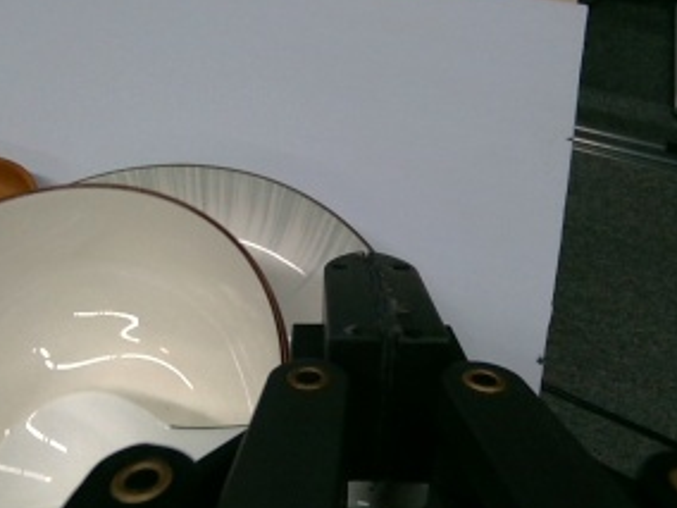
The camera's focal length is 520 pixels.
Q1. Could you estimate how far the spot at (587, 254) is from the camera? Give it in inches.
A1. 44.8in

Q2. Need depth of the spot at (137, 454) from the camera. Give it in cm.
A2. 6.0cm

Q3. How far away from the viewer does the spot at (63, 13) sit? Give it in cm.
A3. 31.9cm

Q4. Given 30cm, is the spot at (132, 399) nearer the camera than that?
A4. yes

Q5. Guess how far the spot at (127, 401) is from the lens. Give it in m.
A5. 0.157m

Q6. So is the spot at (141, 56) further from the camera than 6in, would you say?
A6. yes

